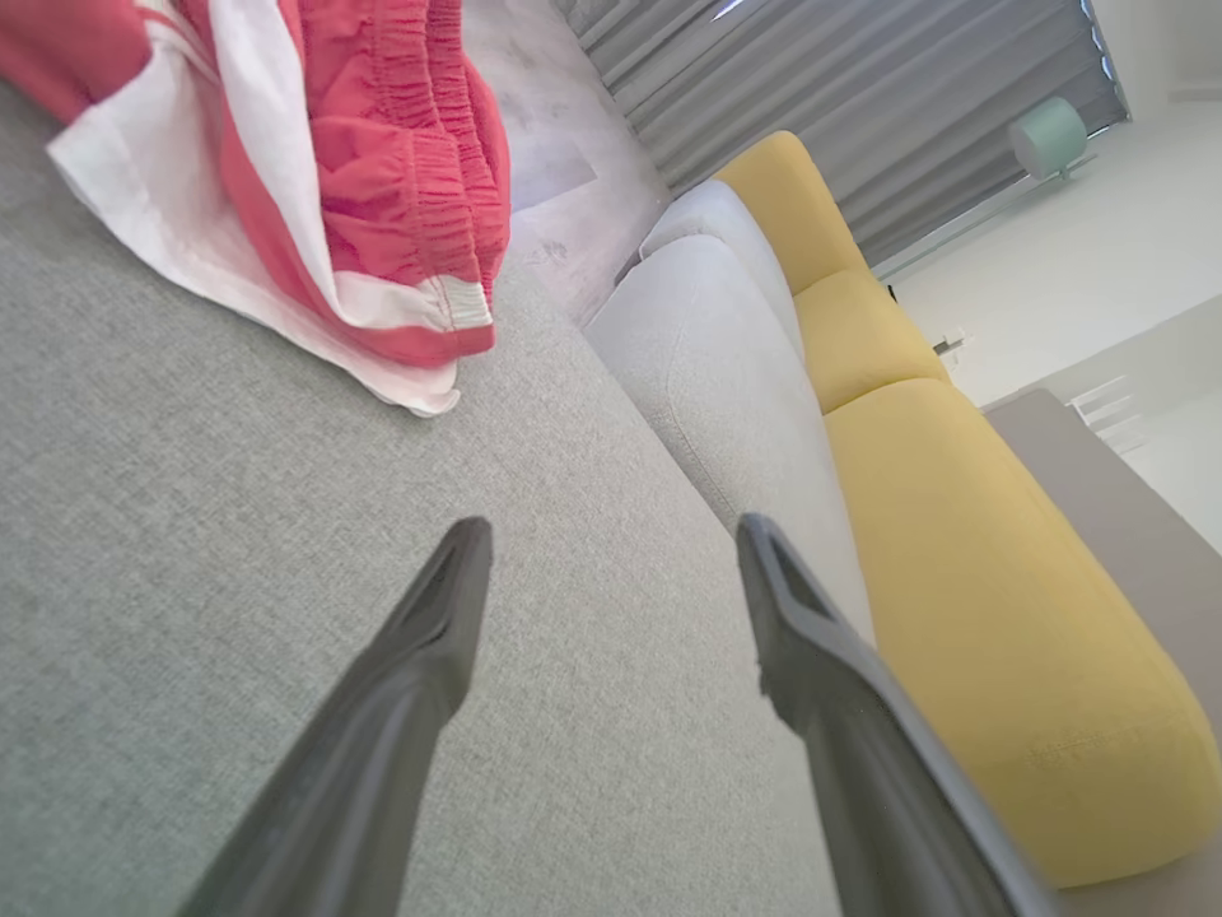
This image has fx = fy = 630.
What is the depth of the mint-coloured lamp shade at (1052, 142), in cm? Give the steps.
True size ~ 27.7 cm
Opposite edges: (1031, 111), (1067, 165)
Size in the image = sqrt((1067 - 1031)**2 + (165 - 111)**2) = 65 px
Distance = focal length * true size / size in the image = 630 * 27.7 / 65 = 268.5 cm
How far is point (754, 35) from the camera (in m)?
2.966
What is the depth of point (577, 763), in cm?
21.3
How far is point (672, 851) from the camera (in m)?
0.232
